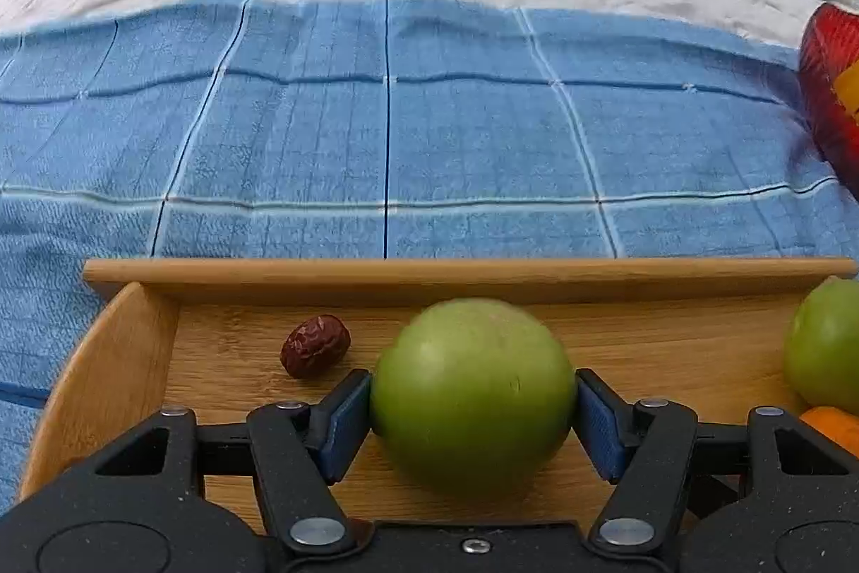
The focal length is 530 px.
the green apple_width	5.1 cm
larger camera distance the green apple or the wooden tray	the wooden tray
